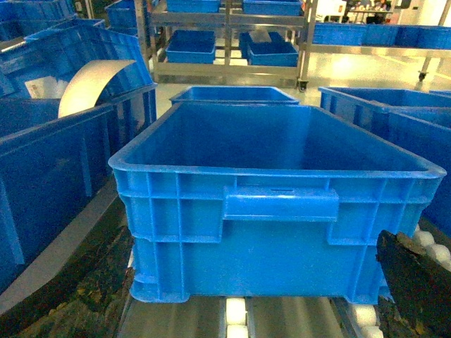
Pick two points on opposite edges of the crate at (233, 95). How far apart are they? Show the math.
Actual size ≈ 31.9 cm
Opposite edges: (175, 95), (288, 95)
Size in pixels = 288 - 175 = 113 px
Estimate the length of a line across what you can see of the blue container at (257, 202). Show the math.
Actual size ≈ 29.2 cm
Opposite edges: (124, 202), (427, 203)
Size in pixels = √((427 - 124)² + (203 - 202)²) = 303 px
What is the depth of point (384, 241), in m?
0.098
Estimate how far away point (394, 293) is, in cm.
9.3
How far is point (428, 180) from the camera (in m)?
0.261
